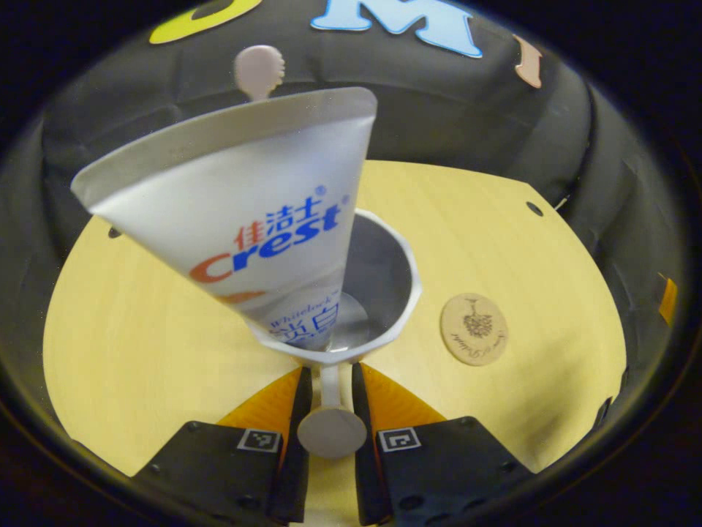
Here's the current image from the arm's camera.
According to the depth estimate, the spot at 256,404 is 87 mm from the camera.
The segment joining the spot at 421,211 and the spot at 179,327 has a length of 409 mm.
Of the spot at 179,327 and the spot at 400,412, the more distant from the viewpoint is the spot at 179,327.
